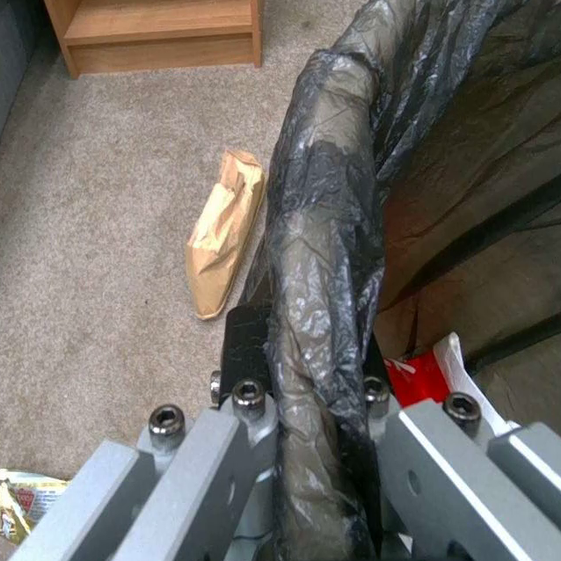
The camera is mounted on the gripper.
Jaw opening for the tan scrap?
7.2 centimetres.
Depth of the yellow wrapper from the viewer?
44.9 centimetres.
how far away is the tan scrap from the camera in this shot
54.9 centimetres.
